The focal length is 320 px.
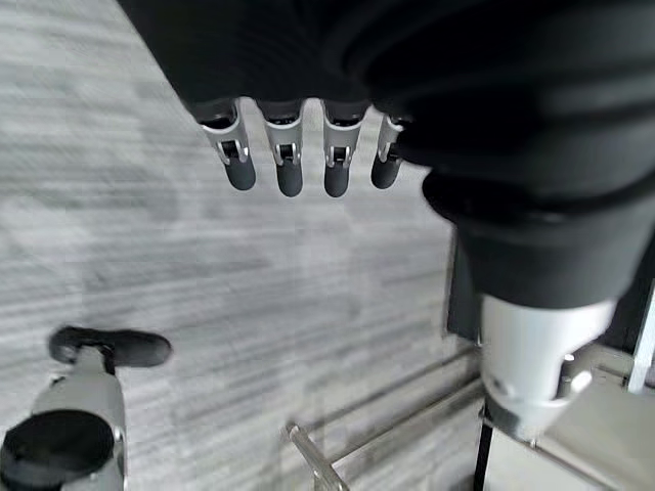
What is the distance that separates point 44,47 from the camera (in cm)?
43.2

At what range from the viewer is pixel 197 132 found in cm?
55.2

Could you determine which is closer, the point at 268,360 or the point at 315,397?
the point at 268,360

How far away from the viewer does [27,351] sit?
0.487 m

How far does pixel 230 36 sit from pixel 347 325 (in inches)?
31.58

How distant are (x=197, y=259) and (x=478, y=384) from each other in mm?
1201

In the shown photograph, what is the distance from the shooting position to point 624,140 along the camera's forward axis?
3.9cm

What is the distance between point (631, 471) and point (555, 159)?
4.929ft

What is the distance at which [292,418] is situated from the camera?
0.793m

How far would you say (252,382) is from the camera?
2.332 feet

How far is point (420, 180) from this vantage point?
0.871m

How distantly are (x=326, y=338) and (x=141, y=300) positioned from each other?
41.9 centimetres

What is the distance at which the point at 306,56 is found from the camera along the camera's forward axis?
0.065m

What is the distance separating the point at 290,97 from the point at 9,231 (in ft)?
1.906

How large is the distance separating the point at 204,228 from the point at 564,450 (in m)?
1.465

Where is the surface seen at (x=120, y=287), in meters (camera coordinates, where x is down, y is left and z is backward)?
(0.040, 0.360, -0.539)

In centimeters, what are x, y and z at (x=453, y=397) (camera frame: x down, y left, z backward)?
(50.4, -44.8, -121.2)

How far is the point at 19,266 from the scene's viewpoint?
1.524ft

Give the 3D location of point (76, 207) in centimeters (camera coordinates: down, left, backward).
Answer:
(-8.6, 39.1, -48.6)

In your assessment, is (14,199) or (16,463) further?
(14,199)

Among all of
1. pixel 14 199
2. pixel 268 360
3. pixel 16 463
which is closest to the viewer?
pixel 16 463

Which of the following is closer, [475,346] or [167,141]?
[167,141]

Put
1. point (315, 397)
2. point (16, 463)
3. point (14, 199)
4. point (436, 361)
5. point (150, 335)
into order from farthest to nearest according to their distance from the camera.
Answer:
point (436, 361)
point (315, 397)
point (150, 335)
point (14, 199)
point (16, 463)
